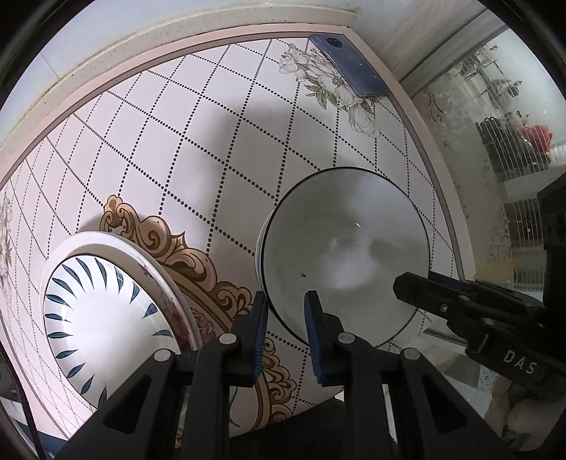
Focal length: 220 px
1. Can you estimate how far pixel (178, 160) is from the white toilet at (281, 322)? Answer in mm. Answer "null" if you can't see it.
null
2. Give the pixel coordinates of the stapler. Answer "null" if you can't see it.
null
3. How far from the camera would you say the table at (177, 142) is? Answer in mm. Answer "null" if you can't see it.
Roughly 202 mm.
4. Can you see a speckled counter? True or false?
False.
